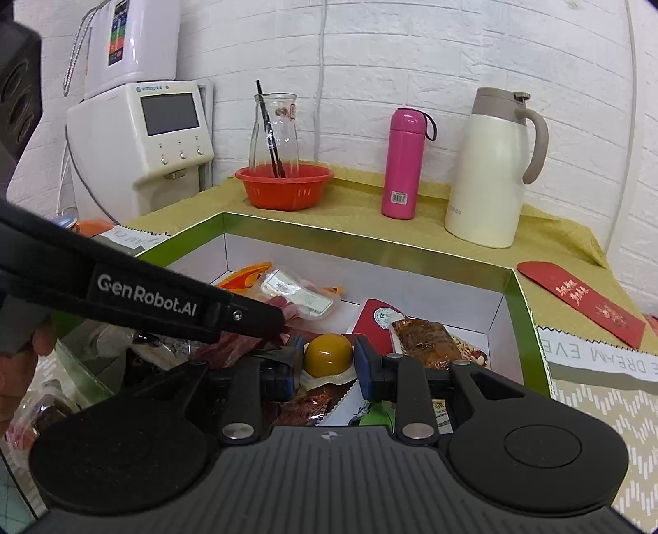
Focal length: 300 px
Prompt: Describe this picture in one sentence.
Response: A black gripper is over an open green-edged box of packaged items, with a pink bottle, a cream jug and a white machine on the covered table behind it.

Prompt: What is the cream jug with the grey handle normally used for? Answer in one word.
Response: Pouring

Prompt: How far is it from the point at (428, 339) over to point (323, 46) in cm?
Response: 62.7

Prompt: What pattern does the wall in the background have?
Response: The white wall has a brick pattern.

